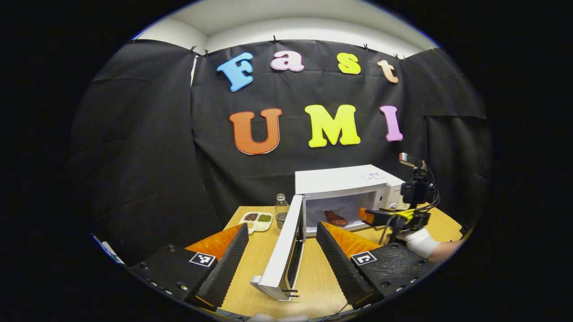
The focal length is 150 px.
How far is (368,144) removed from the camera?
2.629ft

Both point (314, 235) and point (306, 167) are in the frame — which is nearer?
point (314, 235)

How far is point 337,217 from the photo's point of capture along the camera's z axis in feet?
1.724

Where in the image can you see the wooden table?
[315, 273]

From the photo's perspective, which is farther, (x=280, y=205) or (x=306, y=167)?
(x=306, y=167)

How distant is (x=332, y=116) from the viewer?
2.617ft

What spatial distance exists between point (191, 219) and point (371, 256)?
898mm

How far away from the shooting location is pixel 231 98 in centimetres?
73.9

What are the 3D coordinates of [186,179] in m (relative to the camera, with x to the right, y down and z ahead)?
(-0.551, 0.100, 0.659)

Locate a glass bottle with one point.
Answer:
[281, 210]

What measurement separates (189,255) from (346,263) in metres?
0.106

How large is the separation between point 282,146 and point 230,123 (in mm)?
345

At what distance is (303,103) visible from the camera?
78.3 cm

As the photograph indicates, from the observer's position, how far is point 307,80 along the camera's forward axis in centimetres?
75.6

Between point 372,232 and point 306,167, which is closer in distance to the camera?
point 372,232

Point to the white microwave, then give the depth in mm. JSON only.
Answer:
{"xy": [342, 181], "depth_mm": 467}

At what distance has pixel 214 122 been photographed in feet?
2.446

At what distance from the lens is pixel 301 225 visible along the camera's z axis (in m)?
0.425

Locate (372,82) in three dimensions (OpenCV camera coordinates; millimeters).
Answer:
(623, -662, 722)

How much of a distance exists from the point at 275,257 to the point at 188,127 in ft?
2.777
